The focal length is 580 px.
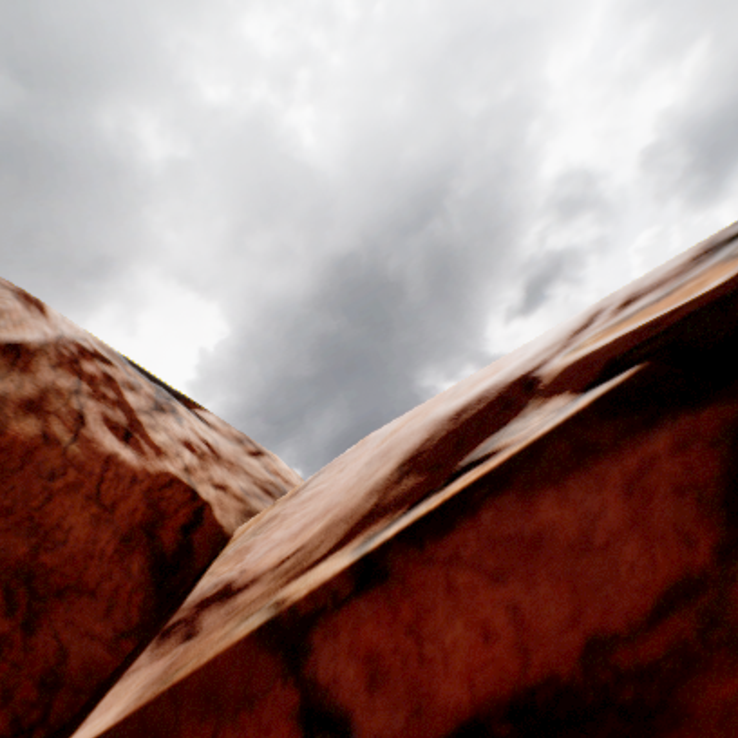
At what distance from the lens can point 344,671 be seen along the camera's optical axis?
10.5ft

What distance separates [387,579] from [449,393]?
10.3ft

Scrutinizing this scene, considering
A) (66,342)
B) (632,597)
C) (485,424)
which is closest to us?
(632,597)

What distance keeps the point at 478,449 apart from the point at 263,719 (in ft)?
7.42

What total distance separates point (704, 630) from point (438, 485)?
1730 mm

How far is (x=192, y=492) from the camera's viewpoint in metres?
7.14

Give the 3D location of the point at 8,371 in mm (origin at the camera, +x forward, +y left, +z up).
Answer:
(6168, 4082, -45)

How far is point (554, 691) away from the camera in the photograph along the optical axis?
2.70 meters

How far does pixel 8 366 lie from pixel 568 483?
6.03 meters

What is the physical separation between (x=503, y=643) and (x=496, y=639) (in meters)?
0.04

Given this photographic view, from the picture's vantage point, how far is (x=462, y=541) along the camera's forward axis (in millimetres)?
3328

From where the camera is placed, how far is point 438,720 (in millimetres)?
2833

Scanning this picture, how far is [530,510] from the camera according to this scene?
325cm

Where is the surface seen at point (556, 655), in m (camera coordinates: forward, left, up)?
(2.79, -0.91, -1.41)

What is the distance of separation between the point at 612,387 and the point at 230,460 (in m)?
6.50

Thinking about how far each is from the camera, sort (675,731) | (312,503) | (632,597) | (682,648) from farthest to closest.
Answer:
(312,503), (632,597), (682,648), (675,731)

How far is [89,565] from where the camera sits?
5617mm

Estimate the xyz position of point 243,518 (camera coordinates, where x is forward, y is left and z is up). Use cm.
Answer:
(751, 171, -205)

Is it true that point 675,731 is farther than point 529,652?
No

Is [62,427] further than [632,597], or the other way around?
[62,427]

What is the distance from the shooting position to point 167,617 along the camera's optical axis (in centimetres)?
572

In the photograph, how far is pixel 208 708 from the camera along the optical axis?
11.4 ft

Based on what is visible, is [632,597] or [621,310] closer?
[632,597]
